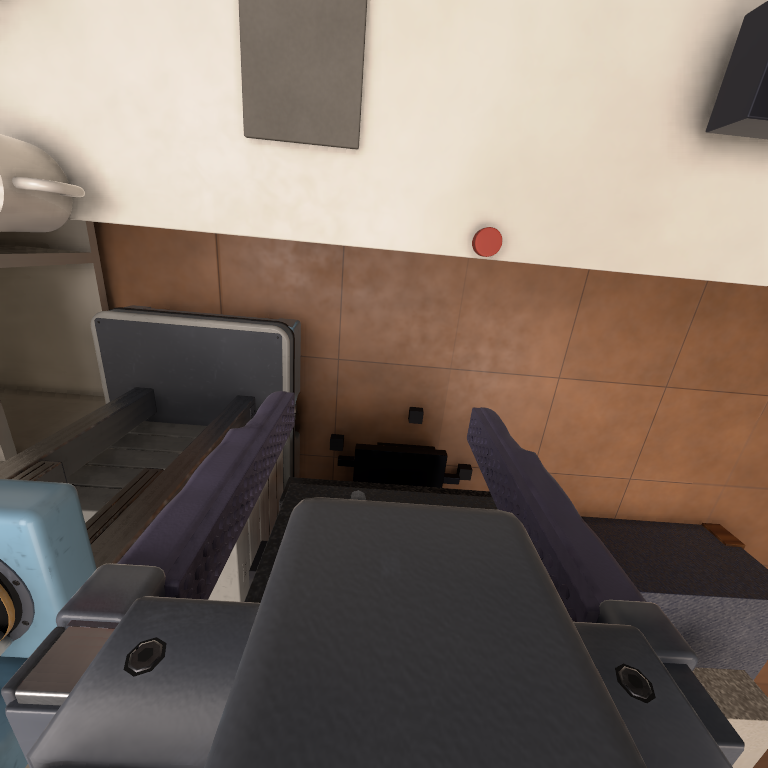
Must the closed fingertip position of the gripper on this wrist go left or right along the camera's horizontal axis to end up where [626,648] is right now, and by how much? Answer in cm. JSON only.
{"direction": "right", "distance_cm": 3.8}

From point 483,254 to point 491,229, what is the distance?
0.096 ft

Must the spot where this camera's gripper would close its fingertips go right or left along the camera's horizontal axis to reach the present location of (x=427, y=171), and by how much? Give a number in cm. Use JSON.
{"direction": "right", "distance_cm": 5.2}

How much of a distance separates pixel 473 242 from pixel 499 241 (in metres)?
0.03

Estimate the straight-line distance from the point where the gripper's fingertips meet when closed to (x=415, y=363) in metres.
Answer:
1.13

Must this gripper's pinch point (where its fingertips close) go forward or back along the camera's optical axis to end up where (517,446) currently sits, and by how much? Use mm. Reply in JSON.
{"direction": "back", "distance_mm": 35}

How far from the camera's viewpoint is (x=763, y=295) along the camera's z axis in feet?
3.96

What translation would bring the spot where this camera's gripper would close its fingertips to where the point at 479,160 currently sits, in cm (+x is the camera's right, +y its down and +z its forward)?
(11.3, -27.7, 25.5)

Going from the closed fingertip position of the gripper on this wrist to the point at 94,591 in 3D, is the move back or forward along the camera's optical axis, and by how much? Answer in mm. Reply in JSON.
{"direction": "back", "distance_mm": 104}

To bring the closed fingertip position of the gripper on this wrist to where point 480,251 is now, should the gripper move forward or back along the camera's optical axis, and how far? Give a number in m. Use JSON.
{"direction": "forward", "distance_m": 0.276}

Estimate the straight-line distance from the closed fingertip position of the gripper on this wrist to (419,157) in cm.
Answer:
38.0

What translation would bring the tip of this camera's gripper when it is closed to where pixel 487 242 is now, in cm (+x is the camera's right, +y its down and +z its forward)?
(12.7, -18.7, 27.2)

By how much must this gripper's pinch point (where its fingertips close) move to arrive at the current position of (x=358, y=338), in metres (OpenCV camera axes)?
(-0.088, -0.173, 1.084)

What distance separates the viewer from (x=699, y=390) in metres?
1.33

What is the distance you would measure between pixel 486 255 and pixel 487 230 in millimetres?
28

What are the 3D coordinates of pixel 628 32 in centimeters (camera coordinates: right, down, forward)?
(25.9, -37.3, 38.3)

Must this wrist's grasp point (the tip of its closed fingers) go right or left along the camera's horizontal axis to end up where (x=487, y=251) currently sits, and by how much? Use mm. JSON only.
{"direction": "right", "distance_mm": 128}

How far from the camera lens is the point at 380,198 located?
0.44 meters

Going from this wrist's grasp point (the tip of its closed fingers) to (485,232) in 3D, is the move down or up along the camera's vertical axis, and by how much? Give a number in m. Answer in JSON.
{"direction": "up", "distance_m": 0.198}

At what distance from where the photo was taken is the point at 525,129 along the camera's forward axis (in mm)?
413
